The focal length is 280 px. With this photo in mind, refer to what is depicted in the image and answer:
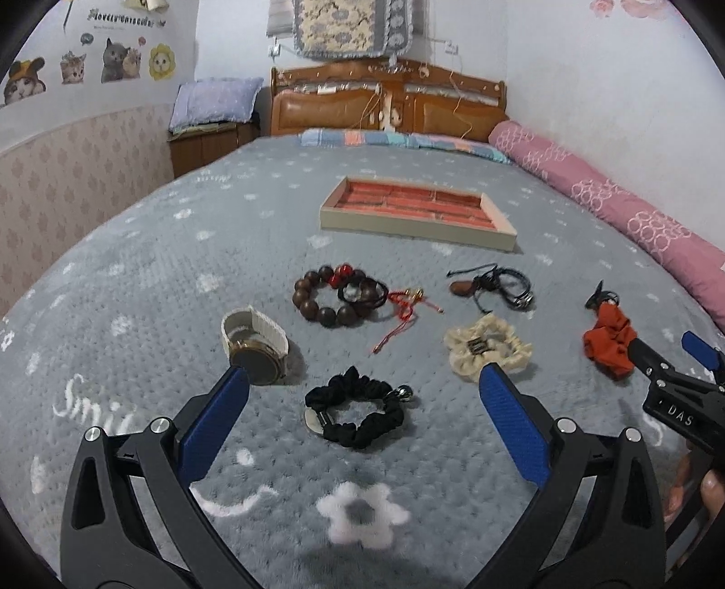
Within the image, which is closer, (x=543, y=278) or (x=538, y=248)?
(x=543, y=278)

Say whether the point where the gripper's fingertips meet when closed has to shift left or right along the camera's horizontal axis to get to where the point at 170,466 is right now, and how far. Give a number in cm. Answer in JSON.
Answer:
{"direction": "left", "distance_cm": 4.8}

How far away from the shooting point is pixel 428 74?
1.588 meters

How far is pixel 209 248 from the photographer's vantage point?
1.242 feet

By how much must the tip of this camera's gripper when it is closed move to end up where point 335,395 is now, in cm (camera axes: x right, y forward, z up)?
(-2.0, 6.2, -4.3)

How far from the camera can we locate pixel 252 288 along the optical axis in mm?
311

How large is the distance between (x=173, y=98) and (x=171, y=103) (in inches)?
1.65

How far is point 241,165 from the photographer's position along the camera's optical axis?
3.041ft

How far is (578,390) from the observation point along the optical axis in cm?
19.7

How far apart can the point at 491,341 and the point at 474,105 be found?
213.2 cm

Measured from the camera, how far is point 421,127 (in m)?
1.716

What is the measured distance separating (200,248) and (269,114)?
1.862 m

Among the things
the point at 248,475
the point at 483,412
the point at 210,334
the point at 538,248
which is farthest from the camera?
the point at 538,248

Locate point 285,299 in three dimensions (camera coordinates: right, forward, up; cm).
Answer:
(-8.4, 30.0, -1.2)

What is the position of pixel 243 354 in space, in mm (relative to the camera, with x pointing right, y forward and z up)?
(-91, 197, -50)

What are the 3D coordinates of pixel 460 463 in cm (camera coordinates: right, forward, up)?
(6.7, 15.5, -11.9)

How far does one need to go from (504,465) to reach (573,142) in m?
1.677

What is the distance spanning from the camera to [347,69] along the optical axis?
1583 mm

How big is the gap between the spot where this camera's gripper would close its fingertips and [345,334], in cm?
13.5

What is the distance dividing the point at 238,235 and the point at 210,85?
6.296 ft

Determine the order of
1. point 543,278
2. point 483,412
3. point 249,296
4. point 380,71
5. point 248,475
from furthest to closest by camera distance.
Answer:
point 380,71
point 543,278
point 249,296
point 483,412
point 248,475

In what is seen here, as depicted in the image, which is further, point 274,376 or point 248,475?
point 274,376

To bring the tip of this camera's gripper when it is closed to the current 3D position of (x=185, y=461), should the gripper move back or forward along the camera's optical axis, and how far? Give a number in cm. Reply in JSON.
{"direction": "back", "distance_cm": 7.4}

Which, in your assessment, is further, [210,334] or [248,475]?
[210,334]

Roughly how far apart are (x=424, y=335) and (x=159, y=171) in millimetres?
2094

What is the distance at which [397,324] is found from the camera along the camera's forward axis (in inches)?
11.01

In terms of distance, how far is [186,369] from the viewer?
203 millimetres
